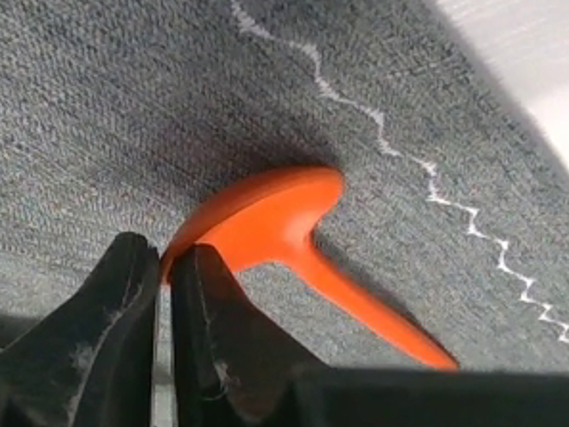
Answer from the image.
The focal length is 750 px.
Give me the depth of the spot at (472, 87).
13.0cm
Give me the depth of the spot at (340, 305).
20.5cm
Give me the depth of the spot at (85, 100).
12.6cm
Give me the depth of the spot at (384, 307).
21.8cm
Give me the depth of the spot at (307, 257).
17.8cm
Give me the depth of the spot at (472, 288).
21.1cm
